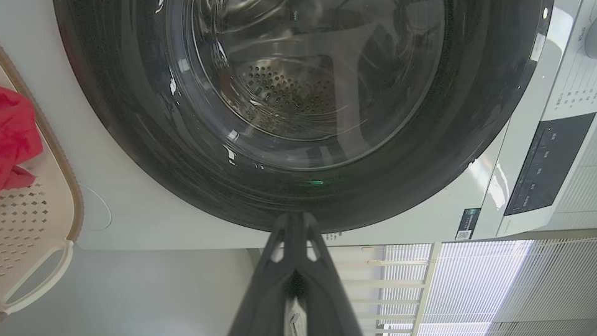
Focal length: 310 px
is the door at pixel column 101, row 80 closer than 50cm to the camera
Yes or no? yes
Estimate how far from the lens the spot at pixel column 530, row 202 is. Reply in plain English. Estimated at 42.6cm.
So how far away from us is the spot at pixel column 13, row 256 in this picture? Reply in plain English. It's roughly 34.7cm from the lens.
Give the 3D distance separating the door at pixel column 101, row 80 and the spot at pixel column 530, row 202. Reply in plain English. It comes to 57.4cm.
If I'm looking through this camera, how far away is the spot at pixel column 376, row 62? Reply in plain English. Approximately 34.0cm.
